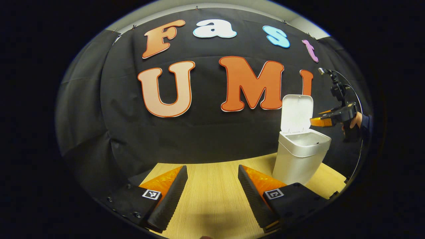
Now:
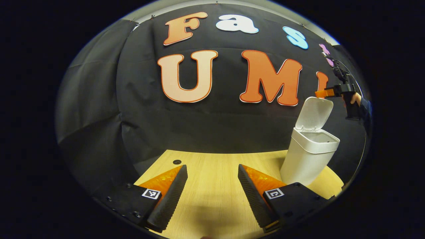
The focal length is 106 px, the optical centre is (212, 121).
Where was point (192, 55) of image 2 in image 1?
[170, 68]
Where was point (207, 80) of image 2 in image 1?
[187, 93]
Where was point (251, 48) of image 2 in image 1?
[229, 54]
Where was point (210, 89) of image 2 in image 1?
[191, 102]
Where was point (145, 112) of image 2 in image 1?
[132, 128]
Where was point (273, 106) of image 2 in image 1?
[256, 112]
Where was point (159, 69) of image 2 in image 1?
[140, 84]
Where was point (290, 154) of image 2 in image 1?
[279, 158]
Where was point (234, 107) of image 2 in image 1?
[217, 117]
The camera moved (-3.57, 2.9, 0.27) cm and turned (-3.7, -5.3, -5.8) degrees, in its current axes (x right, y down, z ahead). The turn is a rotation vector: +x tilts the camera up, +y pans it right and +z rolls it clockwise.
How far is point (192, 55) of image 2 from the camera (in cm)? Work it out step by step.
Match in image 1: (170, 68)
Lens distortion: too large to triangulate
Estimated depth ≈ 42.8 cm
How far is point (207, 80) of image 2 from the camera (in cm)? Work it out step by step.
Match in image 1: (187, 93)
Lens distortion: too large to triangulate
Estimated depth ≈ 47.1 cm
